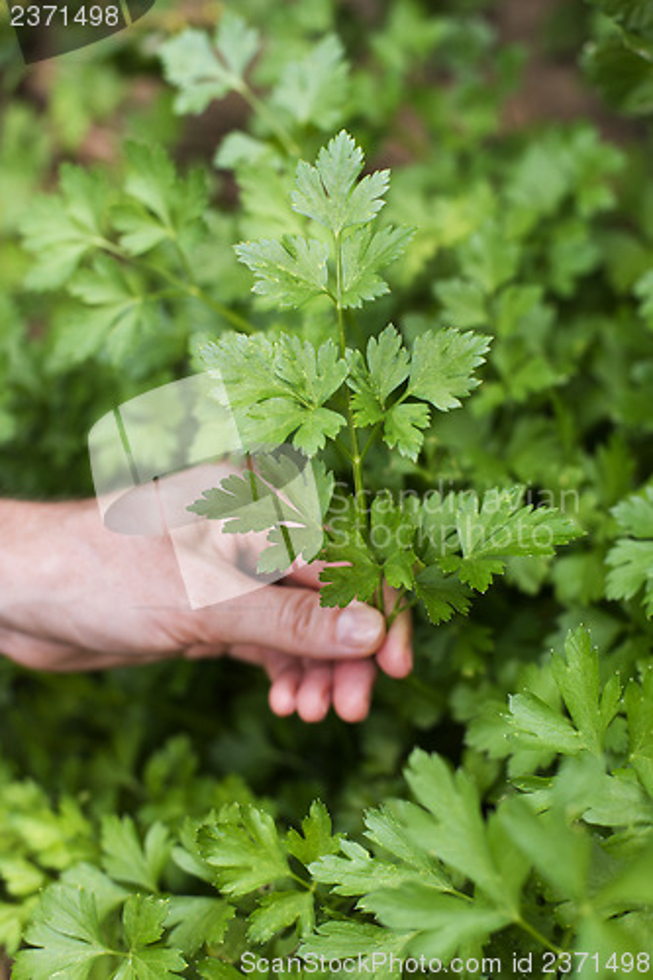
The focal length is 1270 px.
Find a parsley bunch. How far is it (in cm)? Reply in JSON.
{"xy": [355, 418], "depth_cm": 43.0}
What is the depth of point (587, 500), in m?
0.53
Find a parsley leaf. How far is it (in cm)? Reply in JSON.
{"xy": [279, 389], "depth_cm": 42.8}
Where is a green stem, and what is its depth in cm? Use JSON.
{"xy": [350, 412], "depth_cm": 44.5}
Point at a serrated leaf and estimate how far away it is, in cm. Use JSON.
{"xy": [453, 824], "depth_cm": 37.5}
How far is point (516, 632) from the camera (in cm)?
54.4
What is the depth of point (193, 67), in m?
0.59
